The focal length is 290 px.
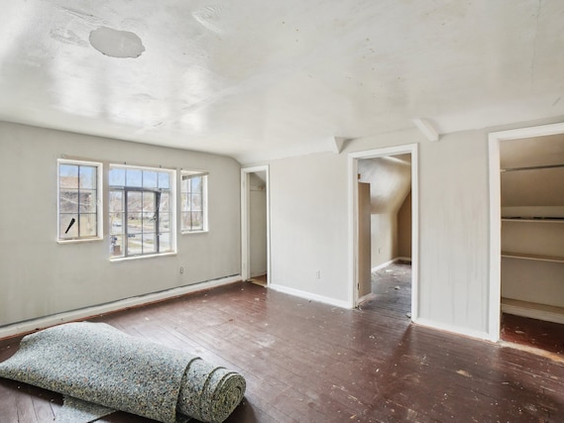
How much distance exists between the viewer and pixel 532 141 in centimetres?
312

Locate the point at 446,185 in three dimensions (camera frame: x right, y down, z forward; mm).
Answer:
(1849, -290, 3206)

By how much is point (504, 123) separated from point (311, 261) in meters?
2.87

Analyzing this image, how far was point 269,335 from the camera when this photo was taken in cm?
315

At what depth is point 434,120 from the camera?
9.81 ft

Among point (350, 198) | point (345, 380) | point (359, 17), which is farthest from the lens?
point (350, 198)

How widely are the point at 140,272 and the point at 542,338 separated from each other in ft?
16.2

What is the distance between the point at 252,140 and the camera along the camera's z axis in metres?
4.03

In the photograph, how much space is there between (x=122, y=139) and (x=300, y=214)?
2.75m

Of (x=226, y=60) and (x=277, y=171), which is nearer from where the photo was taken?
(x=226, y=60)

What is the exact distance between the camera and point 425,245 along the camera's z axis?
132 inches

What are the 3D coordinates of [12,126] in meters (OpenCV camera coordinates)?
(-2.94, -0.93, 3.15)

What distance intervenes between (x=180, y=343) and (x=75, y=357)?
94 cm

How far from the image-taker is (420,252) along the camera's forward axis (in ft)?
11.1

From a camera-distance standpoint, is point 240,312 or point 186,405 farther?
point 240,312

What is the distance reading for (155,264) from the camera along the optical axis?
4330mm

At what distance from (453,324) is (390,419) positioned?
1782mm

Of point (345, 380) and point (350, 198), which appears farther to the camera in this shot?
point (350, 198)

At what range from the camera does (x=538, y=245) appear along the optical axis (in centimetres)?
366

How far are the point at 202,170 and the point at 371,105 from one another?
3152 mm

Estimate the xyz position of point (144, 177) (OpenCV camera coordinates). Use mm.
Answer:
(-2057, -505, 4308)

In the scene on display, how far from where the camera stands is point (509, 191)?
379 cm

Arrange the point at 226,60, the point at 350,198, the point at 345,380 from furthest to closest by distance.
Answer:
the point at 350,198, the point at 345,380, the point at 226,60
